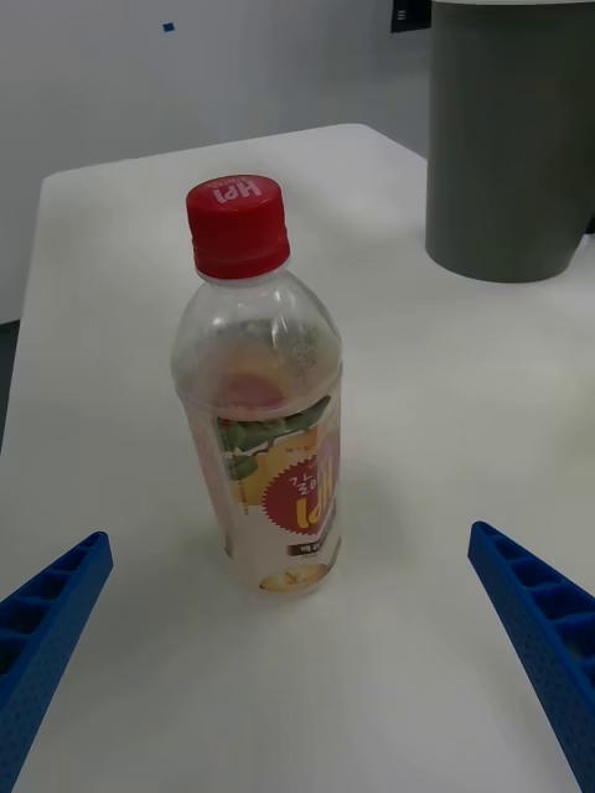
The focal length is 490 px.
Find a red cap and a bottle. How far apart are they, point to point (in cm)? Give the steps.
Red cap: pixel (229, 227), depth ≈ 14.3 cm
Bottle: pixel (257, 373), depth ≈ 16.6 cm
Gap in the image plane ≈ 4.2 cm
Depth gap = 16.6 - 14.3 = 2.3 cm
Distance = sqrt(gap in the image plane^2 + depth gap^2) = sqrt(4.2^2 + 2.3^2) = 4.8 cm
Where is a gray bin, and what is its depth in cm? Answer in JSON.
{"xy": [511, 169], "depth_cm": 41.7}
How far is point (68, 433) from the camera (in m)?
0.367
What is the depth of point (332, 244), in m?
0.583
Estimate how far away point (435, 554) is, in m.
0.284
